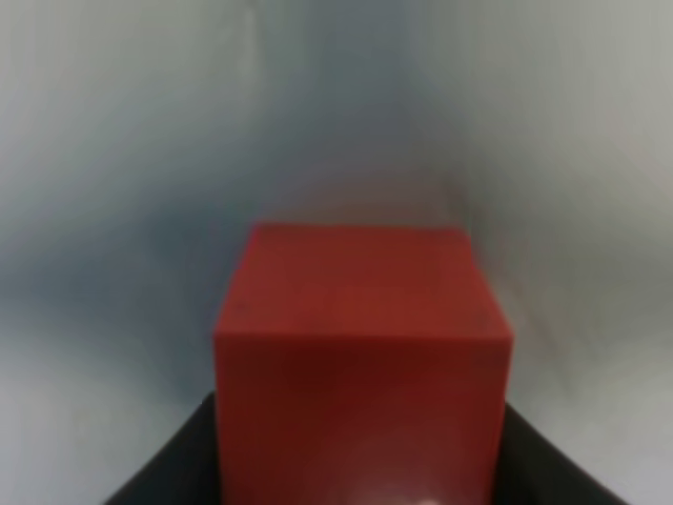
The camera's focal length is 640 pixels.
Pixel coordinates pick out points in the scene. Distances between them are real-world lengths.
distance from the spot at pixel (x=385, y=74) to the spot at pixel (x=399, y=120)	0.9 cm
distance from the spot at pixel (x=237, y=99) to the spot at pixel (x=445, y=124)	4.1 cm
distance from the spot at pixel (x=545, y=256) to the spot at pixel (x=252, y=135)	6.6 cm
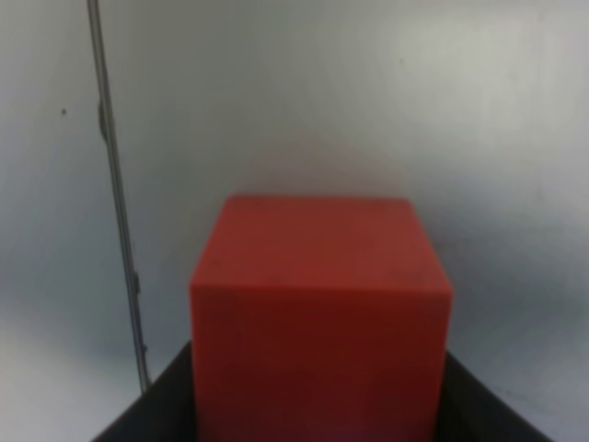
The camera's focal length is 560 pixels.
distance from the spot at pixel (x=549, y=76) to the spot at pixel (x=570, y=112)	0.9 cm
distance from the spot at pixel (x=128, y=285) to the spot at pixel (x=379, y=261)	6.9 cm
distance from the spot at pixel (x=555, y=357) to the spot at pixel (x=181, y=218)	10.0 cm
